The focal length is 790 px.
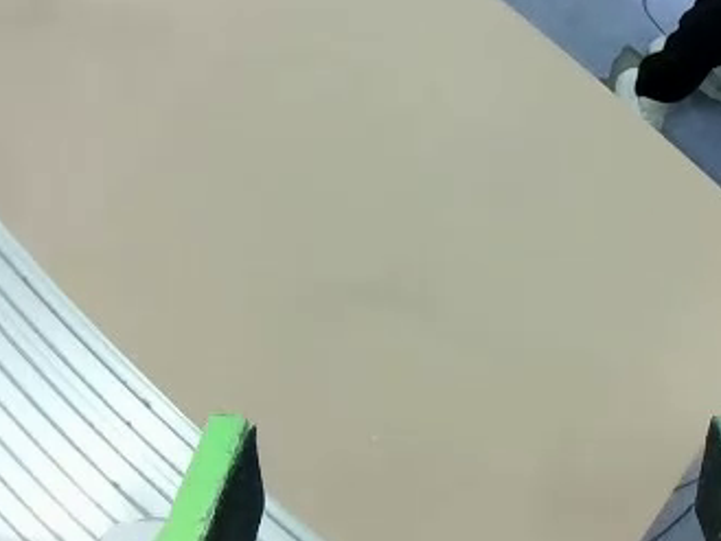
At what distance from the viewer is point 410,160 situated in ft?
2.73

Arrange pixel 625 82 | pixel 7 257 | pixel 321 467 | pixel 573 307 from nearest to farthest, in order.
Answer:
pixel 321 467
pixel 573 307
pixel 7 257
pixel 625 82

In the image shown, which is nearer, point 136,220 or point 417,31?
point 136,220

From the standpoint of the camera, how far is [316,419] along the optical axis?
0.74 metres

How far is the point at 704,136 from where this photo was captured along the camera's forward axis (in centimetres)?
198.2

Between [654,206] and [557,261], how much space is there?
145mm

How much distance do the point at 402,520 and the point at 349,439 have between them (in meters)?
0.09

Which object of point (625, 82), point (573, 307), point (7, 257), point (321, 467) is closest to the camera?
point (321, 467)

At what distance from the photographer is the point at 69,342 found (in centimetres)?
85.7

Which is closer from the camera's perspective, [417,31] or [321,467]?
[321,467]

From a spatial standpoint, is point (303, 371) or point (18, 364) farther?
point (18, 364)

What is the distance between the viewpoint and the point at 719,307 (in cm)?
82.9

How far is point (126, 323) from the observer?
2.417ft

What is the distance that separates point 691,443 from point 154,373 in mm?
548

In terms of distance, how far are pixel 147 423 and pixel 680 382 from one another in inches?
22.67

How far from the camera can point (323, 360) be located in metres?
0.75

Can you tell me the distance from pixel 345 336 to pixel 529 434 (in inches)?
8.02

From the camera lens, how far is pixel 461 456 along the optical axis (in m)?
0.74

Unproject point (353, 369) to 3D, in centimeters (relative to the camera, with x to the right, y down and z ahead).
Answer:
(-0.7, 9.4, 75.6)

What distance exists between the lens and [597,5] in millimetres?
2075

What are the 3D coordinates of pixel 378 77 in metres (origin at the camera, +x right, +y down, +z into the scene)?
(0.017, -0.211, 0.858)

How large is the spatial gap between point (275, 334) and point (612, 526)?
0.38 meters

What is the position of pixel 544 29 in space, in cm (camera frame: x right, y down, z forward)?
(48.5, -64.5, 202.1)
